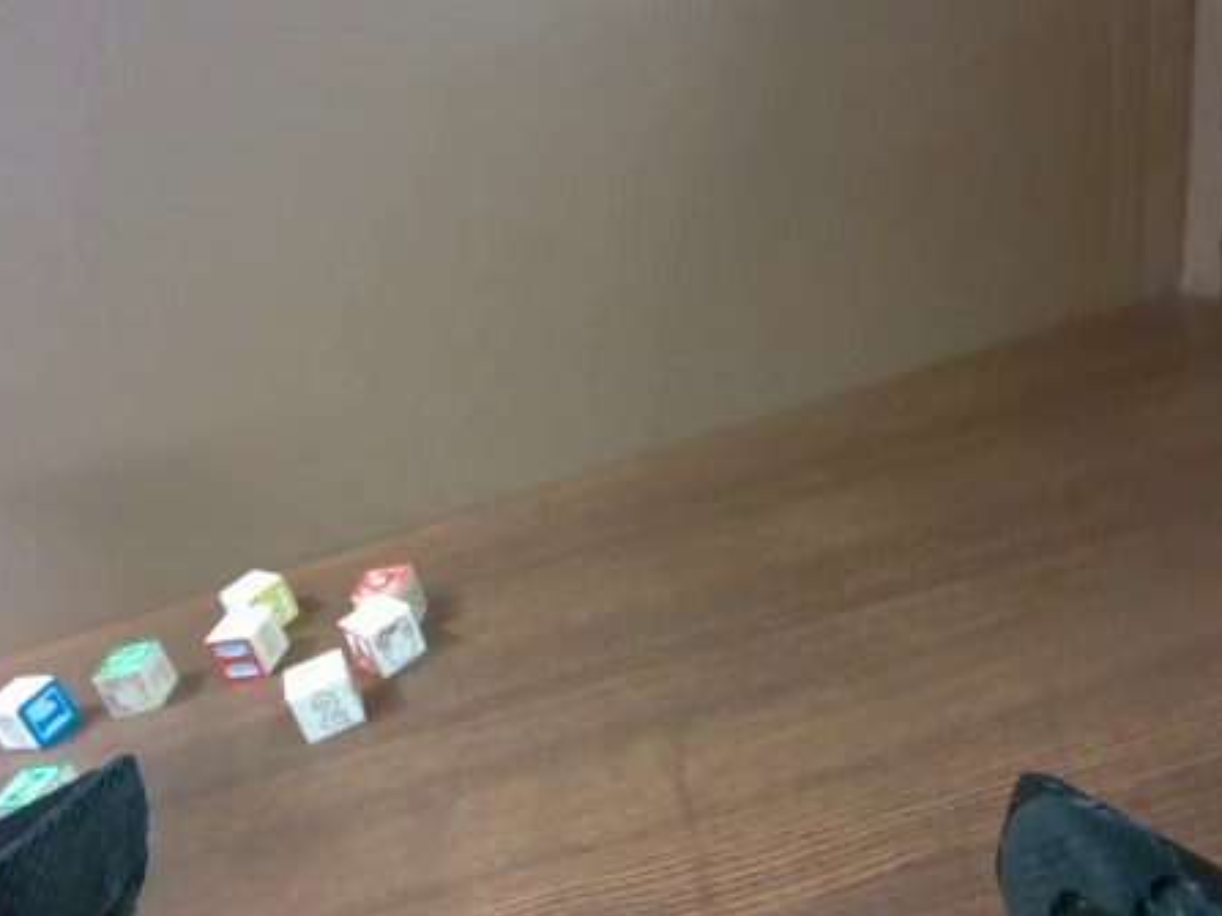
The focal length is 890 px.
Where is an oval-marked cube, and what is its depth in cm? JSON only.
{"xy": [244, 641], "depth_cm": 49.9}
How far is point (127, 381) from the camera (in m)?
0.565
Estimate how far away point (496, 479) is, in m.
0.633
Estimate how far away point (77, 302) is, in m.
0.540
